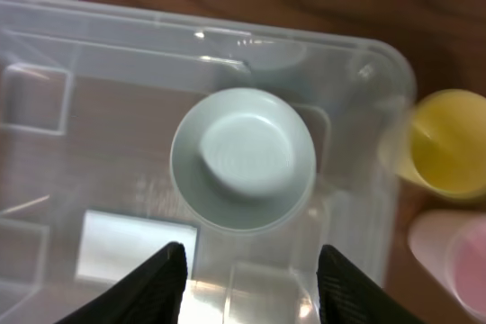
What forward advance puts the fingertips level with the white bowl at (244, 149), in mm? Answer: Approx. 194 mm
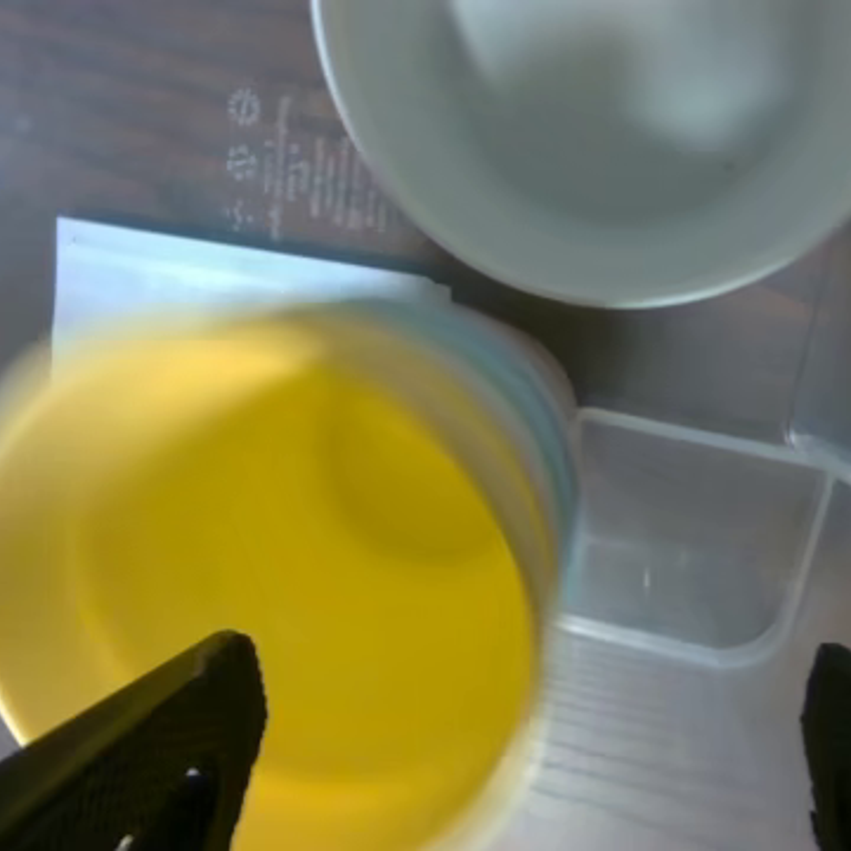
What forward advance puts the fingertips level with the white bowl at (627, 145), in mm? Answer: Approx. 130 mm
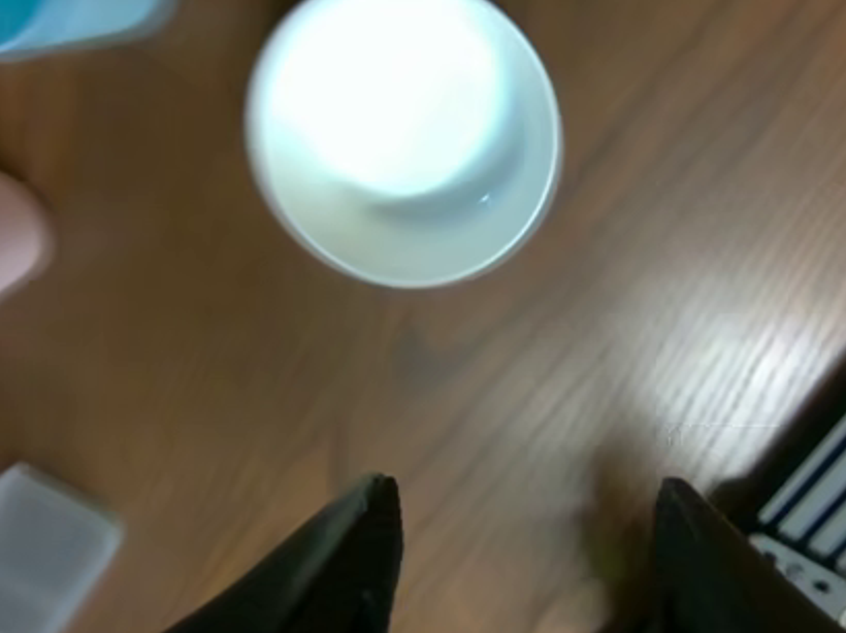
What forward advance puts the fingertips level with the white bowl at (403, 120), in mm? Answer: Approx. 231 mm
